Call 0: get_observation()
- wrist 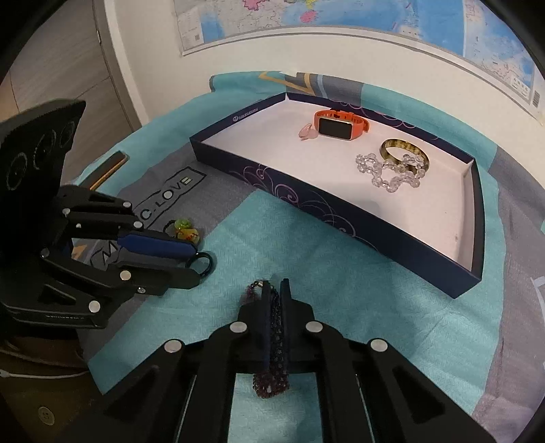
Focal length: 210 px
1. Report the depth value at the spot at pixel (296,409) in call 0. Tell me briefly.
Estimated at 8.5 centimeters.
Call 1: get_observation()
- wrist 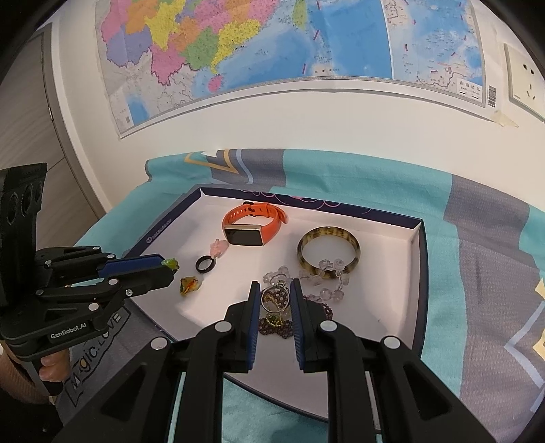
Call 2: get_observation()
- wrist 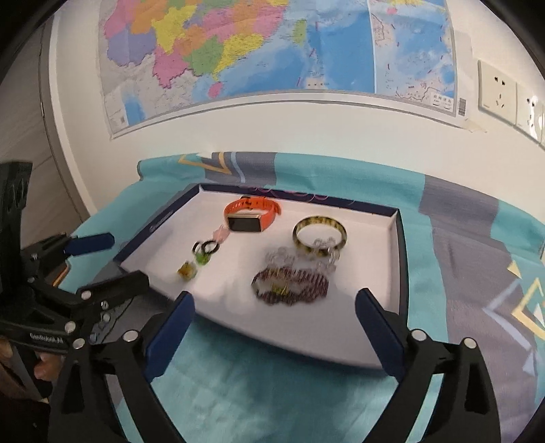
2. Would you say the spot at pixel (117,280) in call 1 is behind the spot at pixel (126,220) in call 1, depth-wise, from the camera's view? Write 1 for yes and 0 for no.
0
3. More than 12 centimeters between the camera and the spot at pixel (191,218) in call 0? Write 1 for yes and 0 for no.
1
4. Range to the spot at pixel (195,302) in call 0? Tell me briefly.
Depth: 13.0 centimeters.
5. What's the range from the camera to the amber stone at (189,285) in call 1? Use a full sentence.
The amber stone at (189,285) in call 1 sits about 18.9 centimeters away.
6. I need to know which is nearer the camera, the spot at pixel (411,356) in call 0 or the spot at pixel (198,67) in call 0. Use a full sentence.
It looks like the spot at pixel (411,356) in call 0 is nearer.
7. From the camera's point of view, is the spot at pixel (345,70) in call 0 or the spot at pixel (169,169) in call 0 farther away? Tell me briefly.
The spot at pixel (345,70) in call 0 is farther.
